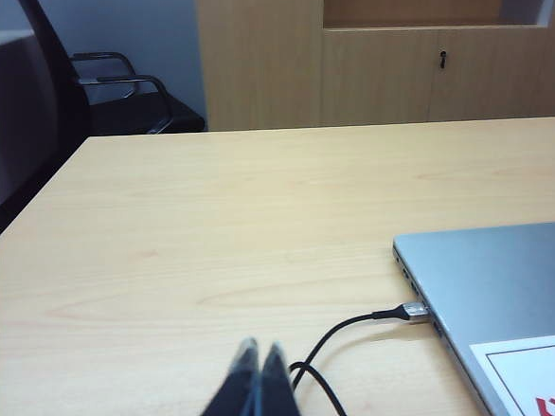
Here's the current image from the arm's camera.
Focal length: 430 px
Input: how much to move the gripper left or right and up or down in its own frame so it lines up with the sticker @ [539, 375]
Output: 15 cm right, 14 cm down.
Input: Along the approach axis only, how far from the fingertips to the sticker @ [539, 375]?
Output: Approx. 11 cm.
